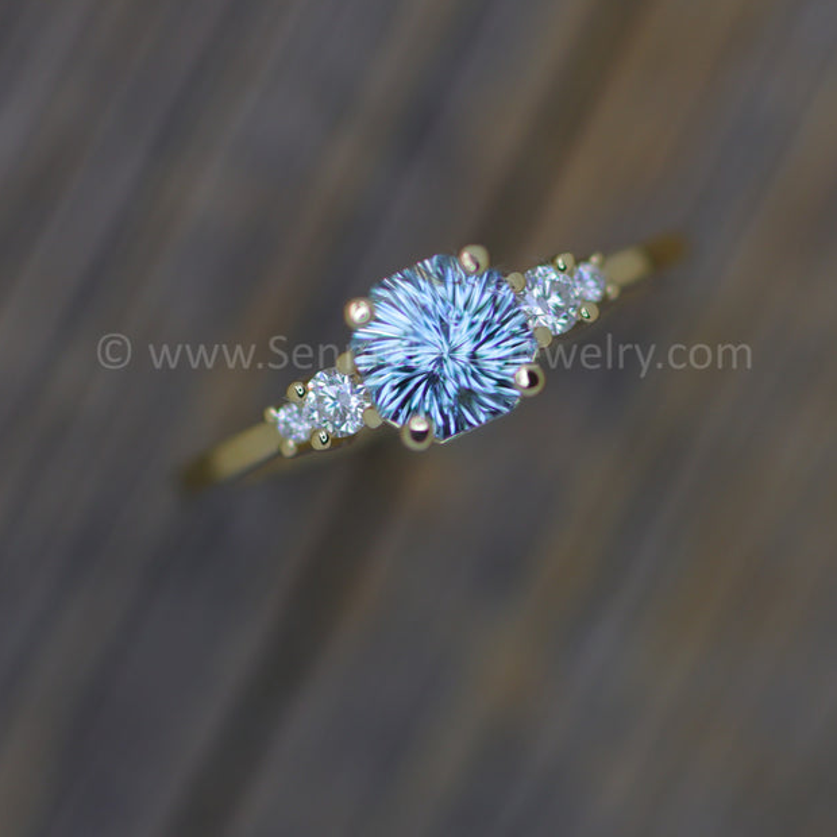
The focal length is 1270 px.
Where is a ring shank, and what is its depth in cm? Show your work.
Pixel: (267, 434)
Edges: (181, 482), (683, 242)
Apparent size = sqrt((683 - 181)^2 + (482 - 242)^2) = 556 px
Actual size ≈ 2.0 cm
Distance = focal length * actual size / apparent size = 1270 * 2.0 / 556 = 4.6 cm
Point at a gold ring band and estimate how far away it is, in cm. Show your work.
Pixel: (416, 431)
Edges: (184, 483), (682, 238)
Apparent size = sqrt((682 - 184)^2 + (483 - 238)^2) = 555 px
Actual size ≈ 2.0 cm
Distance = focal length * actual size / apparent size = 1270 * 2.0 / 555 = 4.6 cm
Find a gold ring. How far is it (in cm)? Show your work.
Pixel: (435, 353)
Edges: (185, 478), (679, 238)
Apparent size = sqrt((679 - 185)^2 + (478 - 238)^2) = 549 px
Actual size ≈ 1.8 cm
Distance = focal length * actual size / apparent size = 1270 * 1.8 / 549 = 4.2 cm
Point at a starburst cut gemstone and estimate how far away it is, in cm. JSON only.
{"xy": [443, 346], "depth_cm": 4.2}
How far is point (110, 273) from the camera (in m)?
0.048
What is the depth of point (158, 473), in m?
0.048
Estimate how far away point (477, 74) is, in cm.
4.8
